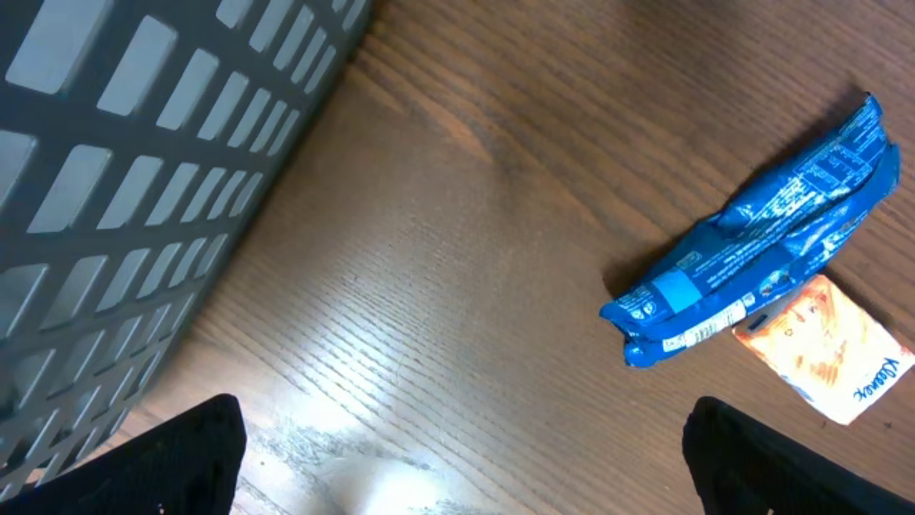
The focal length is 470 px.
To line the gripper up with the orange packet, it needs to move 19.2 centimetres right.
